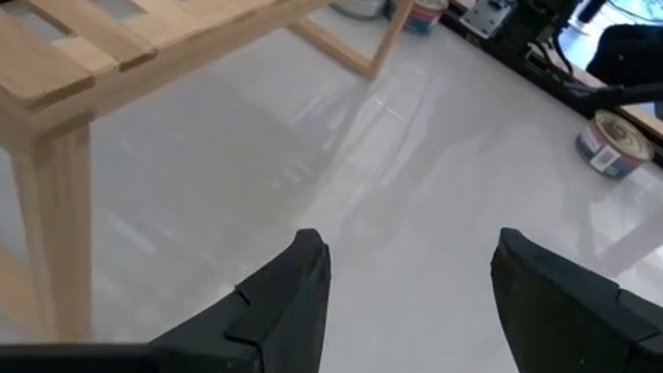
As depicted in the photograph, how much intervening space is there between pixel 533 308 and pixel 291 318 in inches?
1.73

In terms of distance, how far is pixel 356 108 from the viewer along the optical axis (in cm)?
46.3

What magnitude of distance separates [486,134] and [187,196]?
34.3 cm

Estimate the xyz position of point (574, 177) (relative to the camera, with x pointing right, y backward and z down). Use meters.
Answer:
(0.287, -0.519, -0.010)

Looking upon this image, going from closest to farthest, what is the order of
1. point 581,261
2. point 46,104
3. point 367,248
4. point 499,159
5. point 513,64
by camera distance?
1. point 46,104
2. point 367,248
3. point 581,261
4. point 499,159
5. point 513,64

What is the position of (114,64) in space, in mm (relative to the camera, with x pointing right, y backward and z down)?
(-46, -101, -26)

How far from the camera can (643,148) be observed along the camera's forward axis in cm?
54.0

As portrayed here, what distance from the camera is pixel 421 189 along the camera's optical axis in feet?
1.36

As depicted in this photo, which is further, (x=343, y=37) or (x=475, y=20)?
(x=475, y=20)

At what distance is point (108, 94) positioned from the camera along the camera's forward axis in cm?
10.3

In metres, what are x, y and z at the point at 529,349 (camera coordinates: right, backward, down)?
(0.037, -0.084, 0.030)

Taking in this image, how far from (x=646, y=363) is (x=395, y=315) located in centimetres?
27.5

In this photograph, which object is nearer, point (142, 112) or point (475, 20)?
point (142, 112)

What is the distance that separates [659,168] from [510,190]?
0.32 metres

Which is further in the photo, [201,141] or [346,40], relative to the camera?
[346,40]

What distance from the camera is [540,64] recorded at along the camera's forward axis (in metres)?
0.65

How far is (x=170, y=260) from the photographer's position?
29.3 centimetres

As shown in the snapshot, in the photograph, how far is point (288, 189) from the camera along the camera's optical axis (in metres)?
0.36

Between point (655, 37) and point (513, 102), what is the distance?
5.941 ft

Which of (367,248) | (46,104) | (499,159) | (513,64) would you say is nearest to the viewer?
(46,104)

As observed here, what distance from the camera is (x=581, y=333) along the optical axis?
0.217ft

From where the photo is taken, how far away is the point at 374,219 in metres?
0.37

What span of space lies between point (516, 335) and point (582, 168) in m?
0.53
